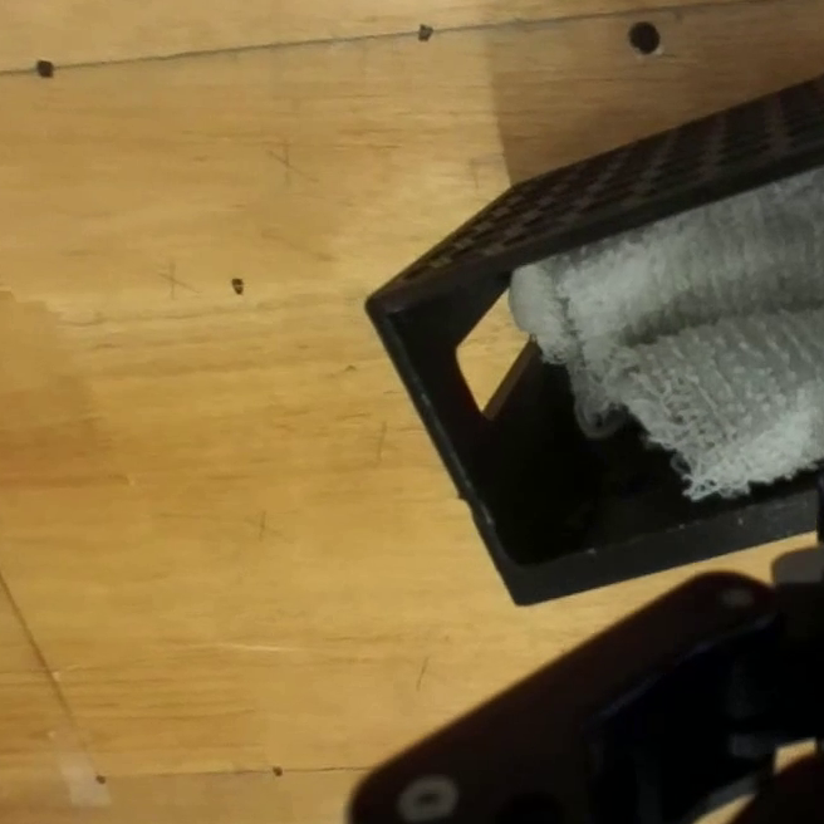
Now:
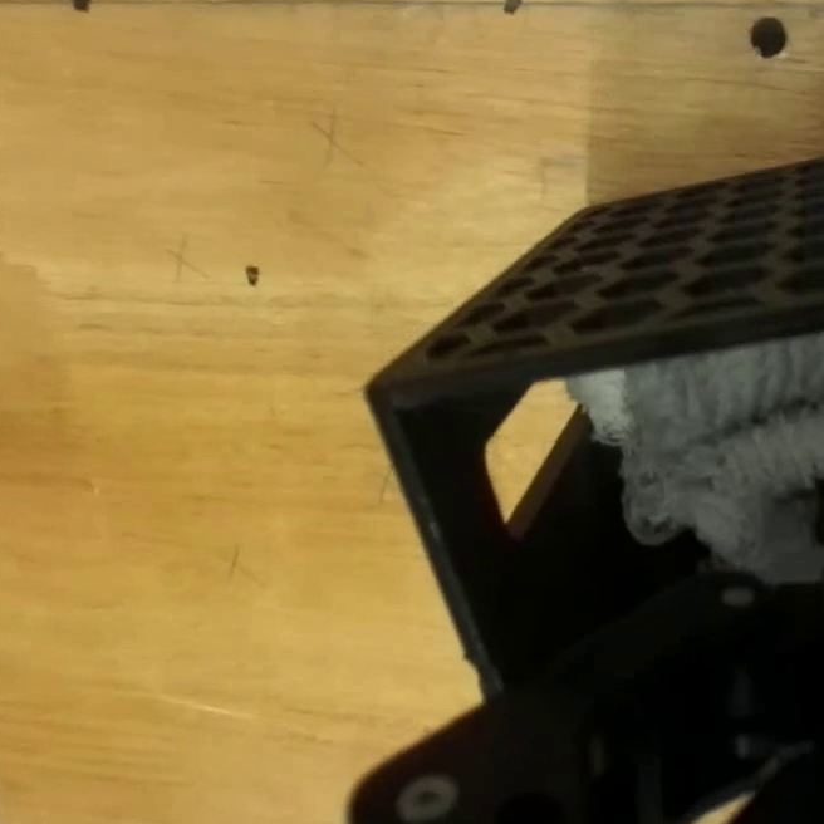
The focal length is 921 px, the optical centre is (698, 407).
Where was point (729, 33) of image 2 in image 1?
[611, 38]
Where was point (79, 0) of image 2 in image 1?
[43, 68]
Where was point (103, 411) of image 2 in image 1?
[126, 416]
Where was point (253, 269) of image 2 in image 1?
[237, 281]
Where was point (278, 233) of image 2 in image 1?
[254, 248]
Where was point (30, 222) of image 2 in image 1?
[33, 264]
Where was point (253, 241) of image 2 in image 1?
[233, 257]
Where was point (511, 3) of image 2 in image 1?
[424, 32]
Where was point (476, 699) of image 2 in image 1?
[484, 607]
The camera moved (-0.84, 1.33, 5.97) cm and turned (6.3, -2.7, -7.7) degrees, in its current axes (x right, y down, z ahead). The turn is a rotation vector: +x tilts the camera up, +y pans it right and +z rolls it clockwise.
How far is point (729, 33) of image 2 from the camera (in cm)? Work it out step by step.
Same point in image 1: (611, 38)
Lens distortion: small
With the camera's turn undone = (611, 38) rotated by (-6.3, 2.7, 7.7) degrees = (699, 146)
Shift in y = 146 - 33 = 113 px
Pixels from centre = 146 - 407 = -261 px
Depth = (focal length * move down - pixels from centre * move ahead) / shift = (921 * 1.33 - (-261) * 5.97) / 113 = (1224.93 - (-1558.17)) / 113 = 2783.1 / 113 = 24.6 cm
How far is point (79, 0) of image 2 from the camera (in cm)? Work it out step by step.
Same point in image 1: (43, 68)
Lens distortion: small
With the camera's turn undone = (43, 68) rotated by (-6.3, 2.7, 7.7) degrees = (169, 112)
Shift in y = 112 - 0 = 112 px
Pixels from centre = 112 - 407 = -295 px
Depth = (focal length * move down - pixels from centre * move ahead) / shift = (921 * 1.33 - (-295) * 5.97) / 112 = (1224.93 - (-1761.15)) / 112 = 2986.08 / 112 = 26.7 cm
